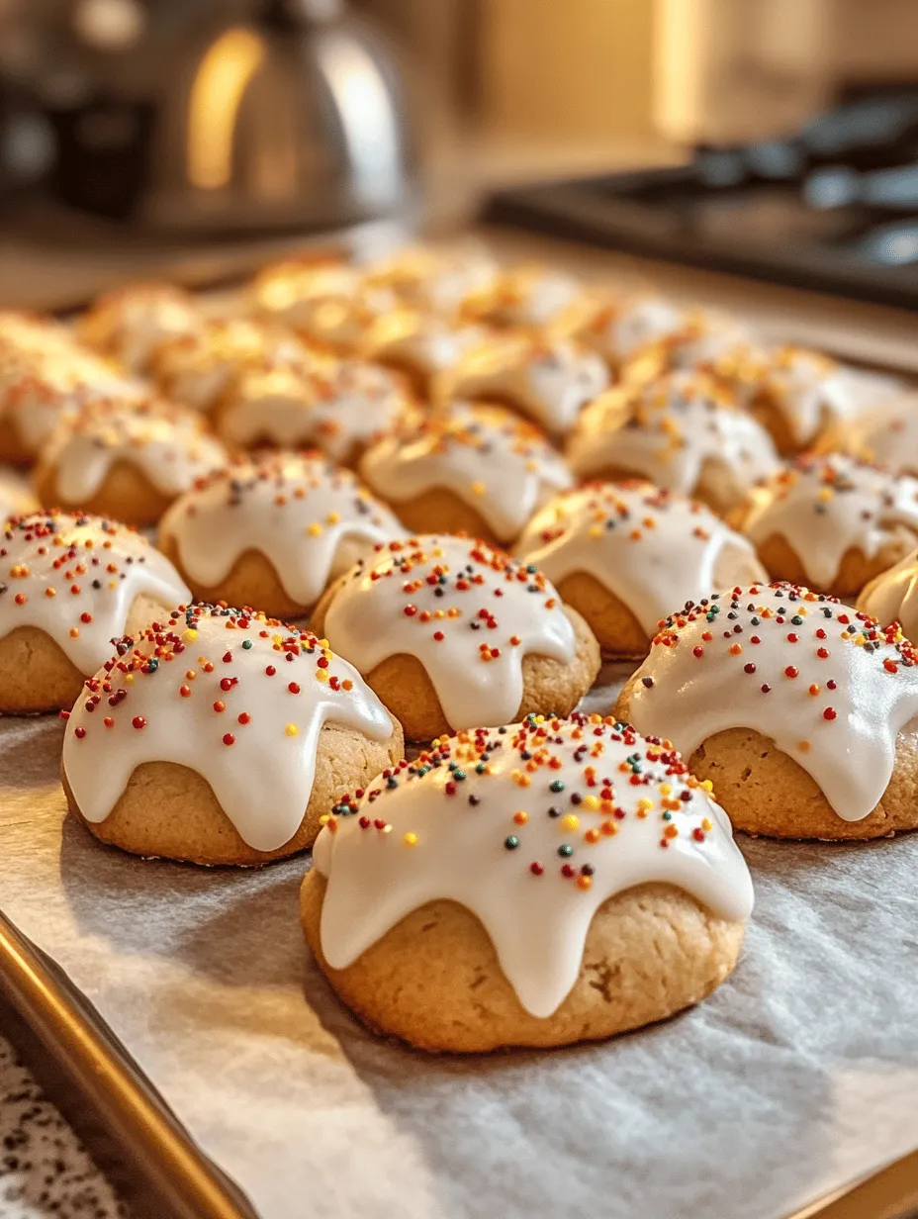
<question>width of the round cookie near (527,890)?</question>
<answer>Roughly 5.4 centimeters</answer>
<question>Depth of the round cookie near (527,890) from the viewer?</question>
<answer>Roughly 27.9 centimeters</answer>
